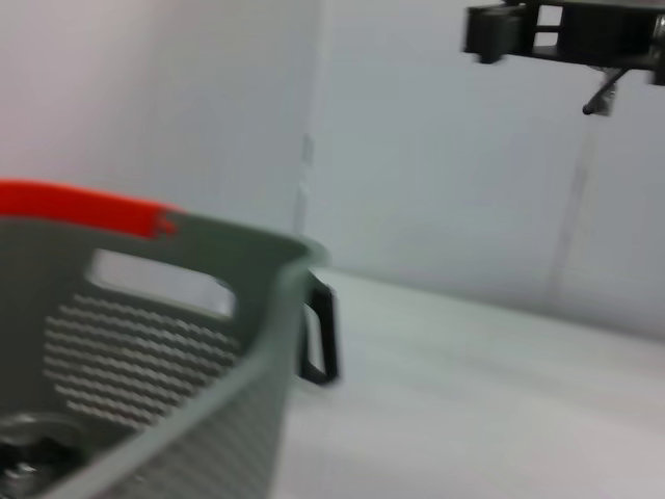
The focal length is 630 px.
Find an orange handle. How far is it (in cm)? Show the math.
Location: (24, 198)
Edges: (84, 225), (89, 191)
Span in pixels = √((89 − 84)² + (225 − 191)²) = 34 px
Actual span ≈ 2.3 cm
Distance = focal length × actual span ÷ span in pixels = 630 × 2.3 ÷ 34 = 42.6 cm
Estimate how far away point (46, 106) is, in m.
0.500
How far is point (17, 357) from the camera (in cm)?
44.0
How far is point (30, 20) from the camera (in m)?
0.472
